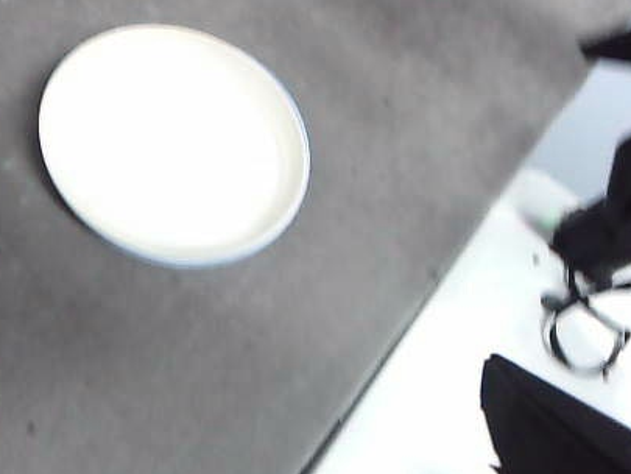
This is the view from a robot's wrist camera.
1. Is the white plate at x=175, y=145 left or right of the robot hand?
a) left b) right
a
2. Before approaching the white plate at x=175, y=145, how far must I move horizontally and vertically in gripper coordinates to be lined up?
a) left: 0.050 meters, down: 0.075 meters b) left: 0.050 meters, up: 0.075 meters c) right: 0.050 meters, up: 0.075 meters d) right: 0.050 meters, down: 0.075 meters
a
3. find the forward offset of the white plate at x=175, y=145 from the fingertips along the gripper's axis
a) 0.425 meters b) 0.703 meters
a
